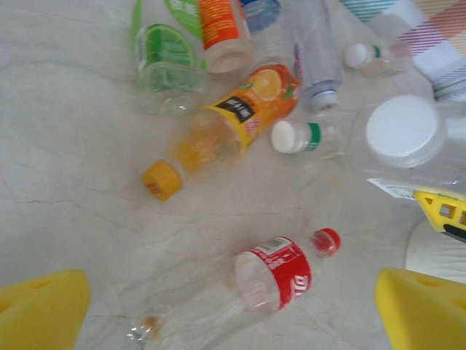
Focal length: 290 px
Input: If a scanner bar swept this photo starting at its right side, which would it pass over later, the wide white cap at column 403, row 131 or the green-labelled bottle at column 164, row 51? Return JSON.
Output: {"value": "the green-labelled bottle"}
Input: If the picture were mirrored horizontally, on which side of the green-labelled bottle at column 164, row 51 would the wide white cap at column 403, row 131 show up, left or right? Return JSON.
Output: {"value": "left"}
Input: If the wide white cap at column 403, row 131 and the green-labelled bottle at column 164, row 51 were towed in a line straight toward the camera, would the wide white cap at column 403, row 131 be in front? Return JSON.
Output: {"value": "yes"}
